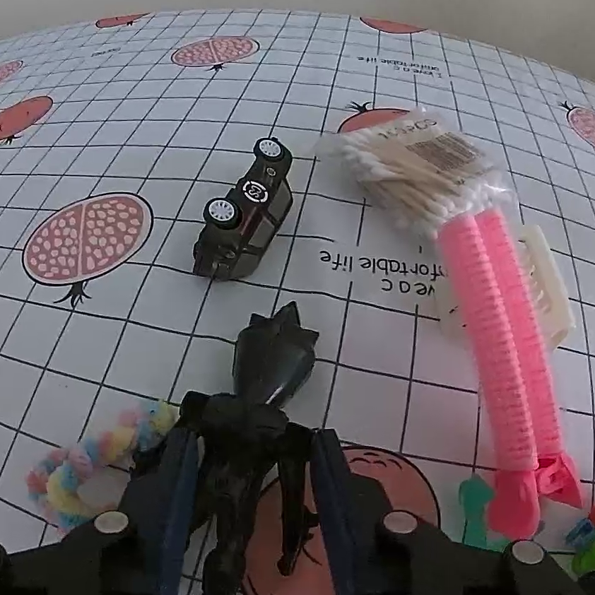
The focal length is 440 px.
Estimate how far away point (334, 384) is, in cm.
15.8
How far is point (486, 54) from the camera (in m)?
0.29
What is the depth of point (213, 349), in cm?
16.9
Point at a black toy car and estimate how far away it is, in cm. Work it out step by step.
Position in the image: (242, 220)
Edge pixels: (219, 197), (277, 230)
Size in pixels = sqrt((277 - 219)^2 + (230 - 197)^2) = 67 px
Actual size ≈ 2.7 cm
Depth = focal length * actual size / size in pixels = 440 * 2.7 / 67 = 17.7 cm
